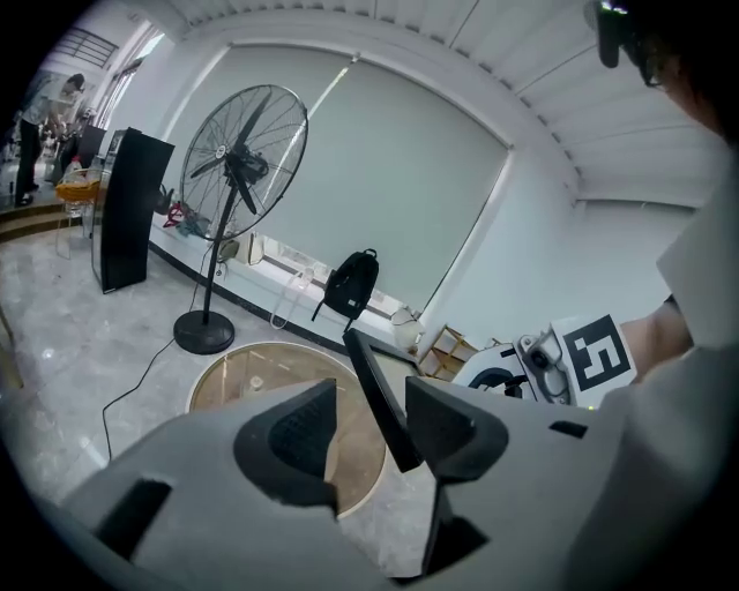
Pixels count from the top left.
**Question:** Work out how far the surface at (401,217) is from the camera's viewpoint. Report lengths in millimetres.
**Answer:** roughly 1359 millimetres

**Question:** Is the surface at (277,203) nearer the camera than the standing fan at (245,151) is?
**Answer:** no

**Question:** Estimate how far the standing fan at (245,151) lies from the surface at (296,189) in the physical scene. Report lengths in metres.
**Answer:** roughly 0.716 metres

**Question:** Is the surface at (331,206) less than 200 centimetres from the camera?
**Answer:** yes

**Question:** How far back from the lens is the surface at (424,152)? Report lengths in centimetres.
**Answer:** roughly 120.0 centimetres

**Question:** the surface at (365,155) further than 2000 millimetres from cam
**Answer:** no

